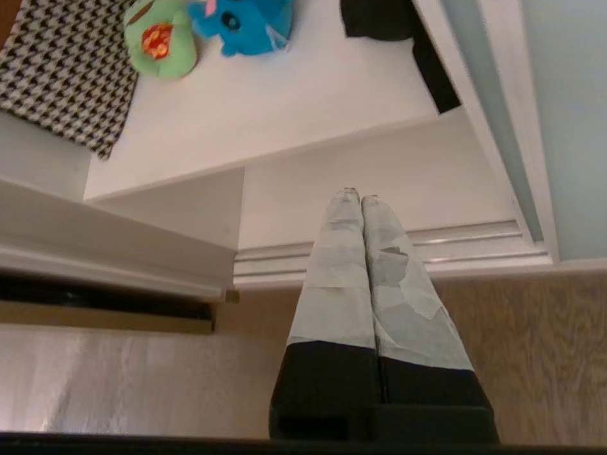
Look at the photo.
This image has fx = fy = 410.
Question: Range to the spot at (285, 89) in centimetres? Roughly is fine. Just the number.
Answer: 61

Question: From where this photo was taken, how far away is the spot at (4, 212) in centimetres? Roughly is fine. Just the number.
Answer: 73

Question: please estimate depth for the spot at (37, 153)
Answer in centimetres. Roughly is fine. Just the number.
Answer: 77

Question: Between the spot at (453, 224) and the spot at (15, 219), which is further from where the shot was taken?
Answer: spot at (453, 224)

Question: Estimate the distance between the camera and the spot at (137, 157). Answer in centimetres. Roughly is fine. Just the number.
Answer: 76

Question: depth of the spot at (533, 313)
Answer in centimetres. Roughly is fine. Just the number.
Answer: 83

